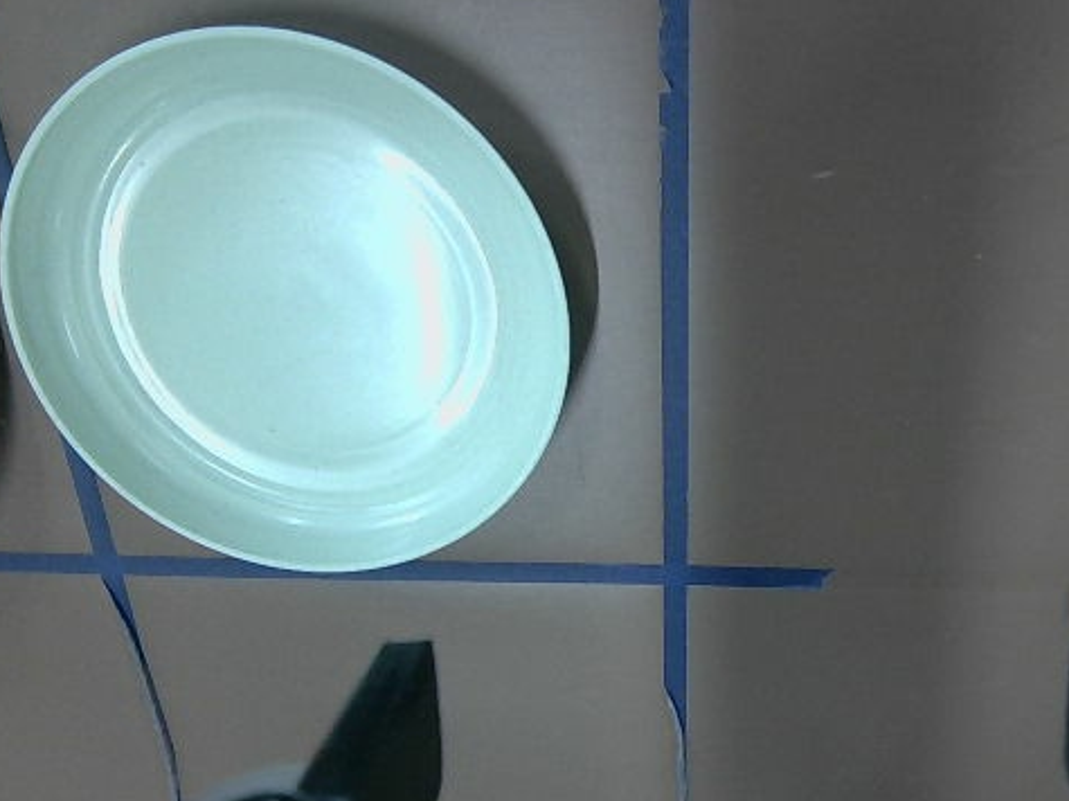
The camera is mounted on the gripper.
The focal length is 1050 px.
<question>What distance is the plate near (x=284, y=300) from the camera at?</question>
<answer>Looks like 37.9 cm.</answer>
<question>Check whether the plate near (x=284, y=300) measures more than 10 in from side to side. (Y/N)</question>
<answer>N</answer>
